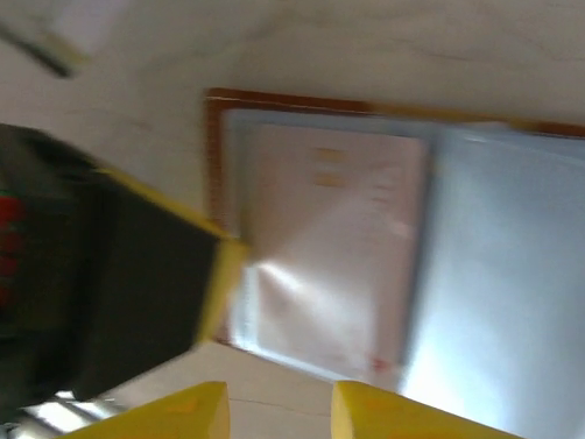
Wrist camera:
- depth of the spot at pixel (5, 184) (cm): 8.2
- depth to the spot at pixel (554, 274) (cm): 13.1
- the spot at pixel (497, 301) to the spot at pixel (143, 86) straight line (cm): 14.2
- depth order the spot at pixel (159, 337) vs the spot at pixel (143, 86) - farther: spot at pixel (143, 86)
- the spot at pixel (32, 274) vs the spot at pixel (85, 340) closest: spot at pixel (32, 274)
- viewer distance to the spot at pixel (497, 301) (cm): 14.2
